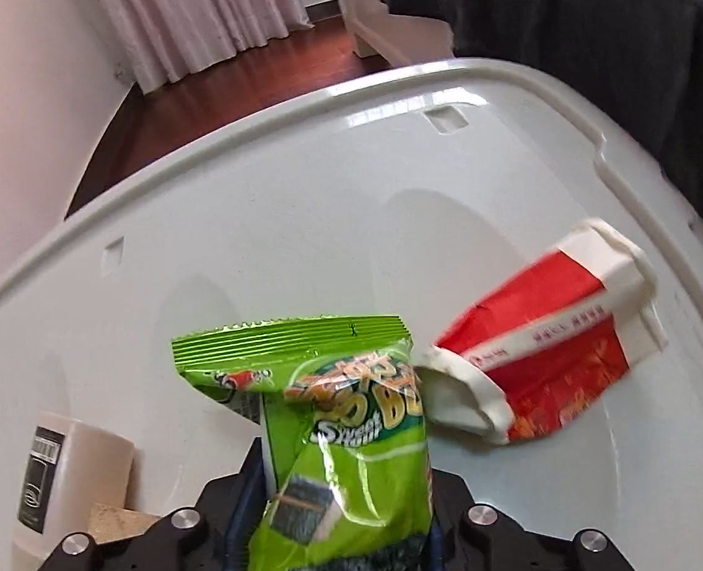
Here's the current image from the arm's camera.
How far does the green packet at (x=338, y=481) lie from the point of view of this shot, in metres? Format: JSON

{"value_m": 0.071}

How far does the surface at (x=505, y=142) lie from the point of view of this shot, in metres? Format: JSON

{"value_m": 0.192}

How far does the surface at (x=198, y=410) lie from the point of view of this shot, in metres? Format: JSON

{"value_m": 0.140}

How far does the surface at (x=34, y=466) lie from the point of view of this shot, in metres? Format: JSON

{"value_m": 0.093}

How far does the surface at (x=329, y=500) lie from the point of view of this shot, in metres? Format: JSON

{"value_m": 0.068}

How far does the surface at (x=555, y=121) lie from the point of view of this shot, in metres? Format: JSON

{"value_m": 0.198}

